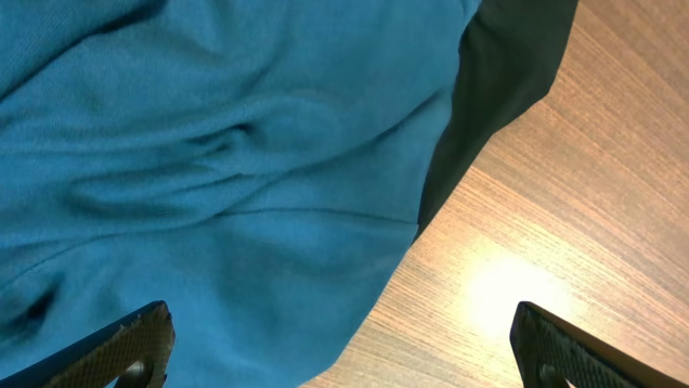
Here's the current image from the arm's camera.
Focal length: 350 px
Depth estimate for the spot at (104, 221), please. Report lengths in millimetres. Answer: about 164 millimetres
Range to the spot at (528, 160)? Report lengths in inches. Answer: about 10.5 inches
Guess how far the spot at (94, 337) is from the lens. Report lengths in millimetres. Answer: about 71 millimetres
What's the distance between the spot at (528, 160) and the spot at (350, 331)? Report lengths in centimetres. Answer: about 18.2 centimetres
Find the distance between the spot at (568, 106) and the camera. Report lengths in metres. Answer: about 0.266 metres
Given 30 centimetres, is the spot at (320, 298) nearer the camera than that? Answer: yes
